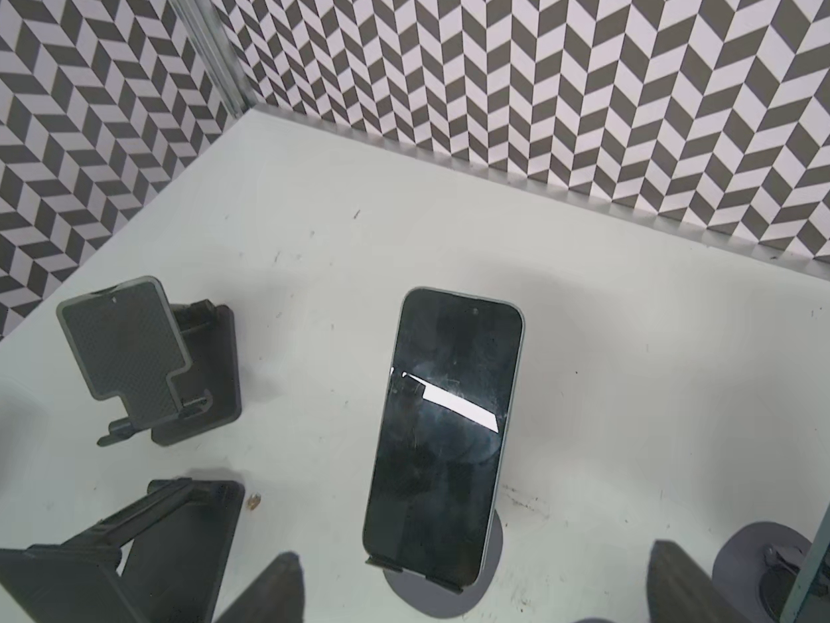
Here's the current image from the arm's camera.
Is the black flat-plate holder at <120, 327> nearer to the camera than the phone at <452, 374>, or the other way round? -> The phone
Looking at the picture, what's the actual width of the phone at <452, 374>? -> 6.8cm
